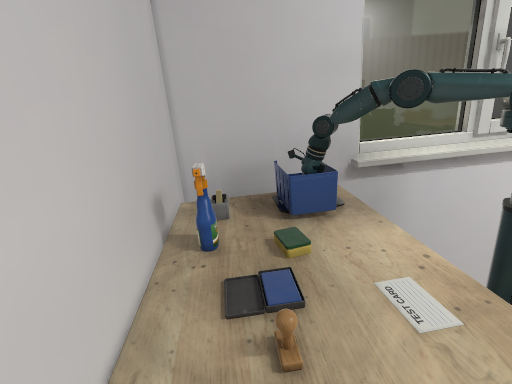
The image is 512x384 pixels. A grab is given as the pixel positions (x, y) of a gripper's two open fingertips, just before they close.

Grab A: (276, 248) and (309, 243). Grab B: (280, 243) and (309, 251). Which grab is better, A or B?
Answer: A

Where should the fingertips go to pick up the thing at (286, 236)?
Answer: [[279, 252], [314, 250]]

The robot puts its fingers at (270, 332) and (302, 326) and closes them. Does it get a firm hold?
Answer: Yes

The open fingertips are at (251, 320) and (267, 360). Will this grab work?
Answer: No

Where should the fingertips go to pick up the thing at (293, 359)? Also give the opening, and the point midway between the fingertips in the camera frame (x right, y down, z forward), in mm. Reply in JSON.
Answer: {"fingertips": [[268, 332], [304, 327]], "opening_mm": 52, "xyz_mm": [44, 196, 394]}

